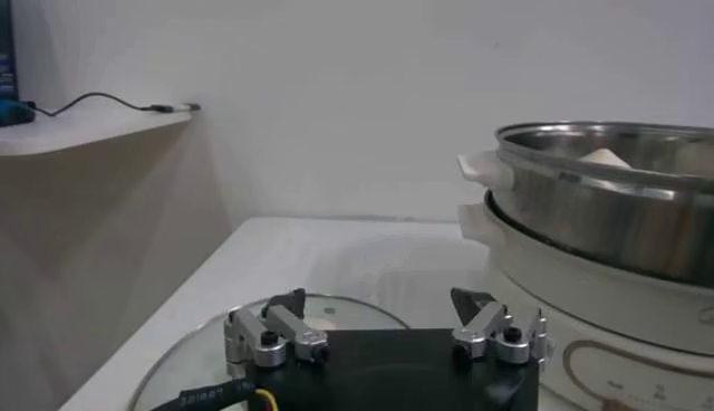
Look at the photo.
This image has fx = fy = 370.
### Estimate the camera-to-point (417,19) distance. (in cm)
approx. 60.5 cm

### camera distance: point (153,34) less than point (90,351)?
yes

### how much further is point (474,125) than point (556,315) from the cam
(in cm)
approx. 35.0 cm

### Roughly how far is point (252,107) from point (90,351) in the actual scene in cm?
approx. 78.3 cm

